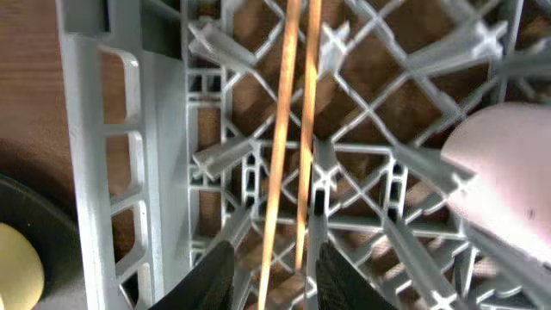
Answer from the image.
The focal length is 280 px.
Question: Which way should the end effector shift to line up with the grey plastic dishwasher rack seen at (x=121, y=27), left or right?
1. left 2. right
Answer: 1

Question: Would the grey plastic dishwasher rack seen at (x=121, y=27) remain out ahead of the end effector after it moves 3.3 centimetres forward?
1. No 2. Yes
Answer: 2

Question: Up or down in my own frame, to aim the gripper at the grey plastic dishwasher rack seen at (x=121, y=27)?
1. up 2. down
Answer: 1

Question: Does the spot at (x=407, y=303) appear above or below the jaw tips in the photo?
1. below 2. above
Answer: 1

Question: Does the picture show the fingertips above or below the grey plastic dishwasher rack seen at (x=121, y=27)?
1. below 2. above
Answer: 1

